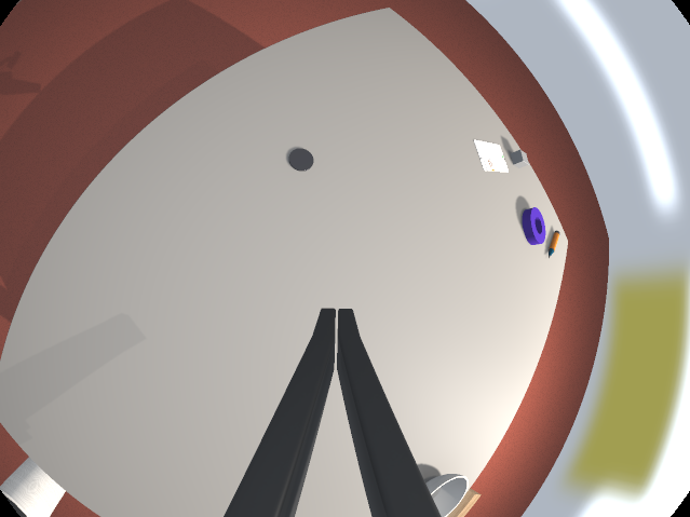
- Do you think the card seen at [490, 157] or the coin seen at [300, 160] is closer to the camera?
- The coin is closest.
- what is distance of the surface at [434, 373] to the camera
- 27.1cm or so.
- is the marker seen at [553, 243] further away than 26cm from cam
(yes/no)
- yes
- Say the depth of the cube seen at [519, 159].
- It's 37.6cm away.
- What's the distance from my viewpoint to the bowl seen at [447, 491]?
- It's 25.7cm away.
